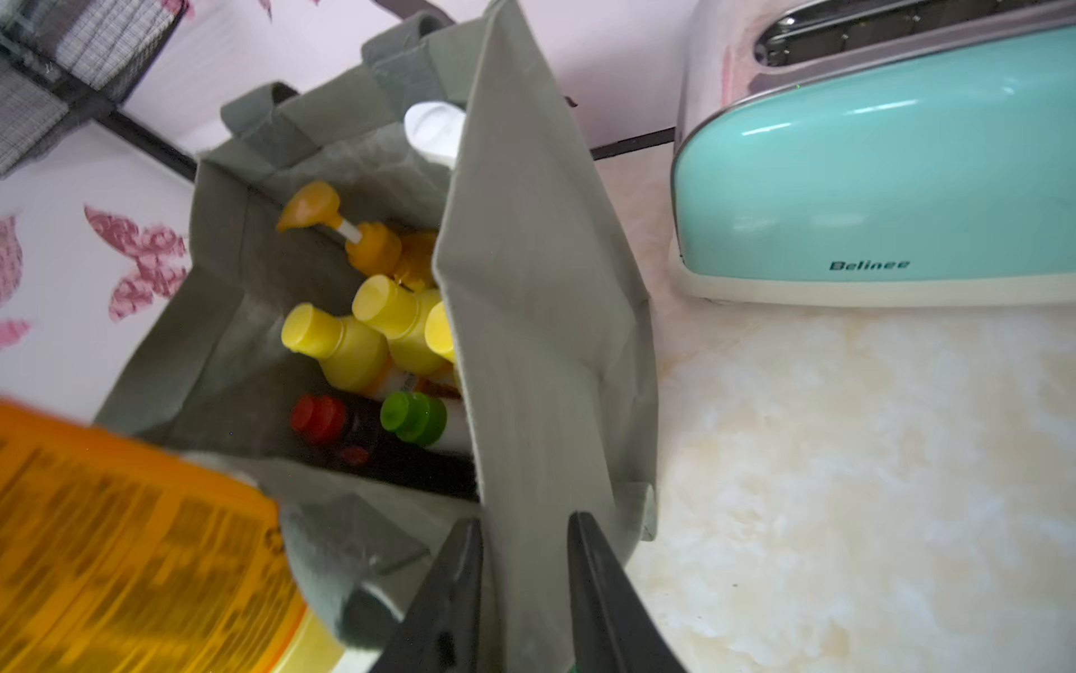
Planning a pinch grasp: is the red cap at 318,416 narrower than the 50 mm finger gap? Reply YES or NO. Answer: YES
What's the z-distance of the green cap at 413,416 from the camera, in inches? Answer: 9.3 in
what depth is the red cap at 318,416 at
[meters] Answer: 0.262 m
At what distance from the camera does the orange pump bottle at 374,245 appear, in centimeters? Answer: 25.7 cm
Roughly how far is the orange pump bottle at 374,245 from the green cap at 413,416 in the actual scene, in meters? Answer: 0.111 m
